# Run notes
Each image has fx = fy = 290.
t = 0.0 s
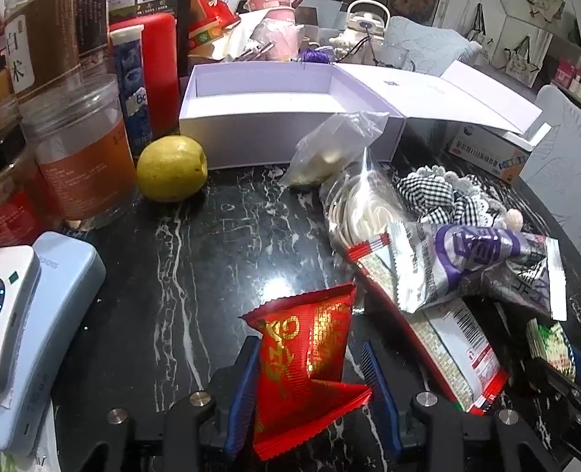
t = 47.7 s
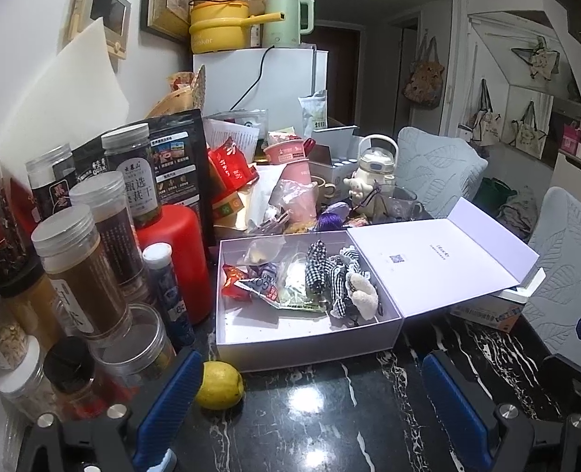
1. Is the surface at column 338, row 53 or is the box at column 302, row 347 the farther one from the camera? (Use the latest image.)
the surface at column 338, row 53
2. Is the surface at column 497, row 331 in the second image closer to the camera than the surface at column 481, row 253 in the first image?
no
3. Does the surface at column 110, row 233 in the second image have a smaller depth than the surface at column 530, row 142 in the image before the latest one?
yes
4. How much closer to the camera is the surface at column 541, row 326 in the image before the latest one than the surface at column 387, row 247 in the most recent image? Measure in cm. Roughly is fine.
29 centimetres
